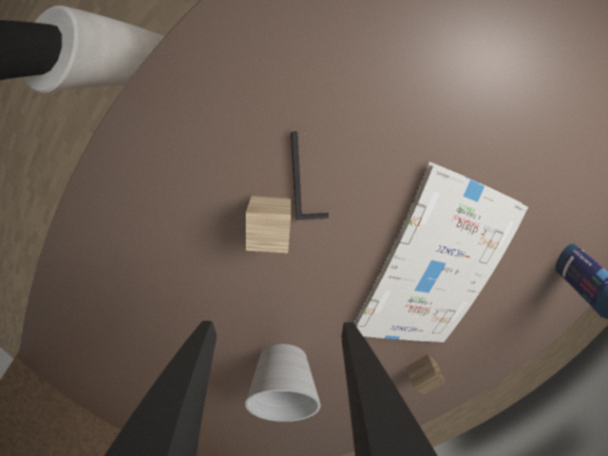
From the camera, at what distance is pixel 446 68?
203mm

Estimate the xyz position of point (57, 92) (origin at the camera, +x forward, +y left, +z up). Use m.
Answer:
(0.903, 1.215, 0.667)

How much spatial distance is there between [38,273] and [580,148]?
0.780 metres

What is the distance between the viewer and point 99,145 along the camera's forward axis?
21.9 cm

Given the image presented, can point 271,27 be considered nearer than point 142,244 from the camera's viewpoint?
Yes

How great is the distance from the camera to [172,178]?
240 millimetres

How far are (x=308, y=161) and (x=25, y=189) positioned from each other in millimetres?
1903

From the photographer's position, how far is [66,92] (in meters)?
0.913

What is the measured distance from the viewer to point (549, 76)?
0.645 ft

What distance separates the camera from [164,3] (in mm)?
803

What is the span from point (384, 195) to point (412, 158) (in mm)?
44

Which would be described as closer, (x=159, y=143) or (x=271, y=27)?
(x=271, y=27)

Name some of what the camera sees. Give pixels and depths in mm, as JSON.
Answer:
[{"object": "block", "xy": [268, 224], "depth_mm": 227}, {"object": "hex key", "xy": [297, 182], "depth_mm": 244}, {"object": "book", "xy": [440, 257], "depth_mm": 282}, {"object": "cup", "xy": [282, 375], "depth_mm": 292}, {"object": "bottle", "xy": [584, 277], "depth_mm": 255}, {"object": "cube", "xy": [425, 374], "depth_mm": 356}]

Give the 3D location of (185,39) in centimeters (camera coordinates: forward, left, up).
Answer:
(18.5, 9.8, 15.7)

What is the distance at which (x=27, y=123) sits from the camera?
940mm

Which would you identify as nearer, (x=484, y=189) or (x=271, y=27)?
(x=271, y=27)

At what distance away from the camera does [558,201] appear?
0.880 feet

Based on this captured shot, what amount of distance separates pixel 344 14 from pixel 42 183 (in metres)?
1.777
